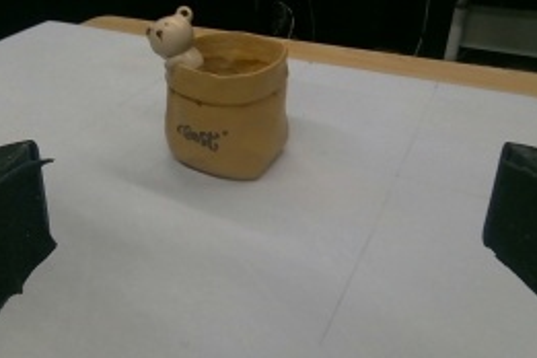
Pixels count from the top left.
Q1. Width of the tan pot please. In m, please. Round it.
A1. Somewhere near 0.07 m.

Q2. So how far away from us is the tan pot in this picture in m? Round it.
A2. It's about 0.26 m away.

